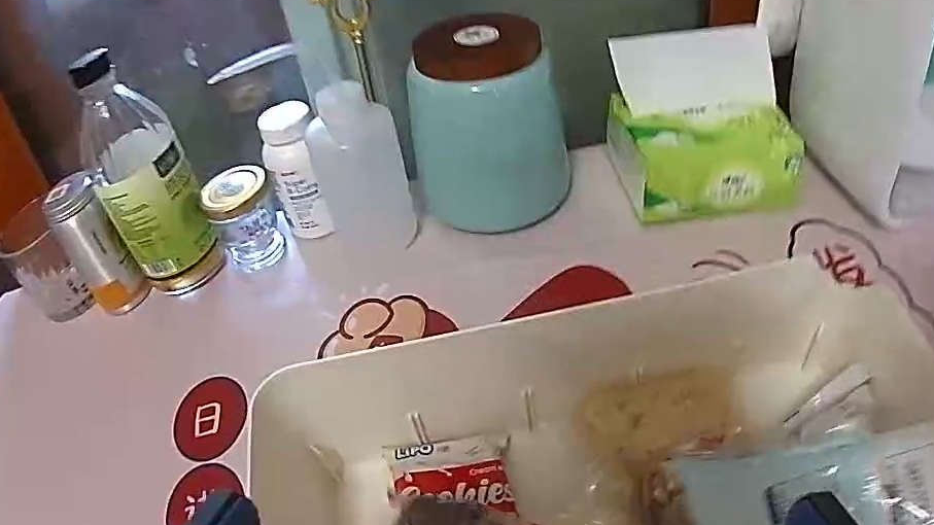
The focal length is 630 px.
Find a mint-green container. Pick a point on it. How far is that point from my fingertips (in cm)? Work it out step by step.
Where the fingertips would meet: at (513, 484), depth ≈ 13.1 cm
Mint-green container: at (493, 163), depth ≈ 41.5 cm
Ahead = object depth − fingertip depth = 41.5 − 13.1 = 28.4 cm
Right of the fingertips ≈ -1.4 cm
Down from the fingertips ≈ -13.9 cm
Distance = √(ahead² + right² + down²) = √(28.4² + (-1.4)² + (-13.9)²) = 31.7 cm
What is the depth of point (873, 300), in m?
0.291
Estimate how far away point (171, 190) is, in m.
0.395
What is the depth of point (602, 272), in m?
0.428
